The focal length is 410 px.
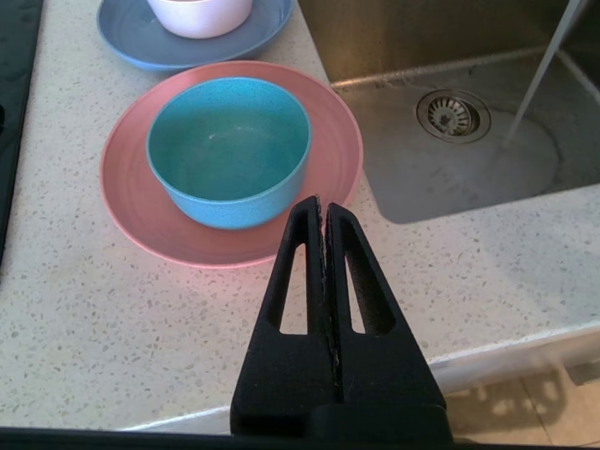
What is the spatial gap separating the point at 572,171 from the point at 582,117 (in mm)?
110

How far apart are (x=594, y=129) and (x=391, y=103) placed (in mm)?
299

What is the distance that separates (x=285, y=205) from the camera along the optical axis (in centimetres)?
26.8

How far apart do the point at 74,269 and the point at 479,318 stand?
27.5 cm

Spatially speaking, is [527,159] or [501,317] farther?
[527,159]

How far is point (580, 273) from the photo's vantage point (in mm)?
290

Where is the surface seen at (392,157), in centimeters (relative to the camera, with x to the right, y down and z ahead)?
(13.5, -10.0, 61.3)

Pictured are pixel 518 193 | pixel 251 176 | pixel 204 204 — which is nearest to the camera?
pixel 204 204

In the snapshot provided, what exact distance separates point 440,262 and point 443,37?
507mm

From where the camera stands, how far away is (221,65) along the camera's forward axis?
0.346 meters

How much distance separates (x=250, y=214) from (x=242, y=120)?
96 millimetres

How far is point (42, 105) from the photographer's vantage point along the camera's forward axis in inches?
13.98

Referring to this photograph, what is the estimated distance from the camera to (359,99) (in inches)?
26.49

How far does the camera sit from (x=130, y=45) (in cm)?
38.6

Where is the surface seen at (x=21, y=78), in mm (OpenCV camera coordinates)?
(-264, -139, 372)

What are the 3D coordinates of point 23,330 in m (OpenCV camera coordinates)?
(-0.177, 0.068, 0.250)

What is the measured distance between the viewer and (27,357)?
0.793 feet

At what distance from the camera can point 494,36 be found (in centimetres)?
68.2

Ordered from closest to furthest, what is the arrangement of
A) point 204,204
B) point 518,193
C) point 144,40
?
point 204,204 < point 144,40 < point 518,193

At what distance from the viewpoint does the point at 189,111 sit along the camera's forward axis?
0.969 feet

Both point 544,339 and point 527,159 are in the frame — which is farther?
point 527,159

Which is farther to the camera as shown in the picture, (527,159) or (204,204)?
(527,159)

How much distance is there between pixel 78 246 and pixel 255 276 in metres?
0.128
